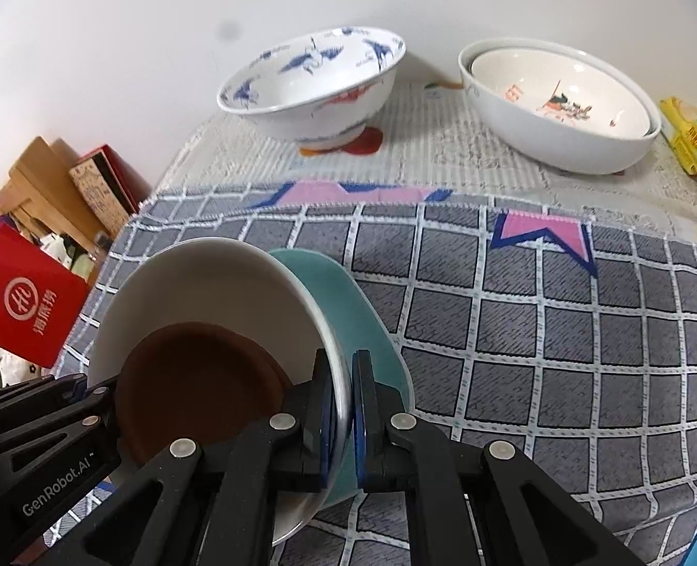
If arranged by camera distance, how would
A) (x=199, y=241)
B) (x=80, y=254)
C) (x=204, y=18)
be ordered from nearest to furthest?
(x=199, y=241)
(x=204, y=18)
(x=80, y=254)

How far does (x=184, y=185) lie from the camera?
0.313m

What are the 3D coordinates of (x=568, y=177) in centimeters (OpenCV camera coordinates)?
(18.6, -8.8, 21.2)

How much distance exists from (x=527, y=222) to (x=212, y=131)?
0.386 metres

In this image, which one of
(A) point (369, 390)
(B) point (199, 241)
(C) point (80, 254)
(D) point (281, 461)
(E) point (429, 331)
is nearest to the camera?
(D) point (281, 461)

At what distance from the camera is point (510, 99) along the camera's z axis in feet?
0.832

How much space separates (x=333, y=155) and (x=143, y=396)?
0.252 m

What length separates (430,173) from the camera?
0.243m

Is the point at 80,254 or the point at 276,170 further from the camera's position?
the point at 80,254

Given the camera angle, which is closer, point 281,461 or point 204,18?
point 281,461

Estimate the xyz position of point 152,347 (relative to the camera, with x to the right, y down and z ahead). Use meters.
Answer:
(-0.075, 0.025, 0.105)

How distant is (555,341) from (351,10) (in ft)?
1.210

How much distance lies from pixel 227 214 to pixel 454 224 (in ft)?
0.613

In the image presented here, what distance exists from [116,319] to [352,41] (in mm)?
338

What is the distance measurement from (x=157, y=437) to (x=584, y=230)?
0.268 metres

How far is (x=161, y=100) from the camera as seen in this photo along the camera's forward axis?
38.4cm

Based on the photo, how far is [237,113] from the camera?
0.215 meters

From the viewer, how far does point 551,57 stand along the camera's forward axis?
0.227 meters

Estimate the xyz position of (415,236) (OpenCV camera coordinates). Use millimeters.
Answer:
(43, -30, 199)

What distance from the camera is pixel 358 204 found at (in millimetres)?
220

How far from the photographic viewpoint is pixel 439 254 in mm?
195

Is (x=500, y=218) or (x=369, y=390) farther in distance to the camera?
(x=500, y=218)

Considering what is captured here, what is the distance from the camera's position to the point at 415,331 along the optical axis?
0.182 m
